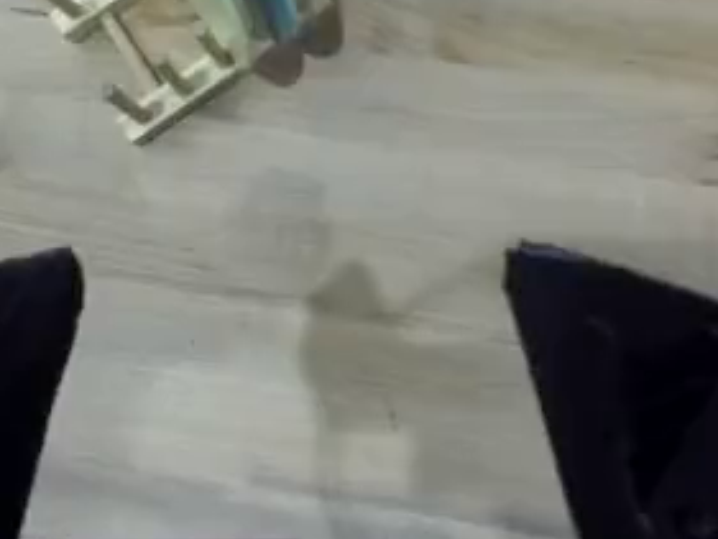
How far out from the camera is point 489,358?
46.9 centimetres

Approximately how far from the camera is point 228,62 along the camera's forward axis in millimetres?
463

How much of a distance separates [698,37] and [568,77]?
0.066m

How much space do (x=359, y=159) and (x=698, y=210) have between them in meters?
0.167

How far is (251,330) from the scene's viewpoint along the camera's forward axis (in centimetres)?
47.6

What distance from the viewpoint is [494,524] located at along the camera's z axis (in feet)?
1.532

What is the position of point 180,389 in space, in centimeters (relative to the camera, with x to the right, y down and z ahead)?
(-9.2, 6.1, 47.7)

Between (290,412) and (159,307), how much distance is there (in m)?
0.086

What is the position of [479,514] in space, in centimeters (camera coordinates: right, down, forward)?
(5.7, 11.8, 46.8)

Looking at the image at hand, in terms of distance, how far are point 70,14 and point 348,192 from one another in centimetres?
17.1

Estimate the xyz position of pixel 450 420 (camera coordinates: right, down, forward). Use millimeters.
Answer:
(44, 73, 469)

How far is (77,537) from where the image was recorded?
478mm

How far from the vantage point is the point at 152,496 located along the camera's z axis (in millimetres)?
476

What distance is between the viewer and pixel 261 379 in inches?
18.70

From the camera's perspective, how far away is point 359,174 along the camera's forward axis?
18.74 inches

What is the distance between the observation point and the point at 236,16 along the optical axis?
1.260 feet

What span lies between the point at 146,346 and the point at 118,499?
0.079 meters

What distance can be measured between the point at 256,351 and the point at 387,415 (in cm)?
7.2
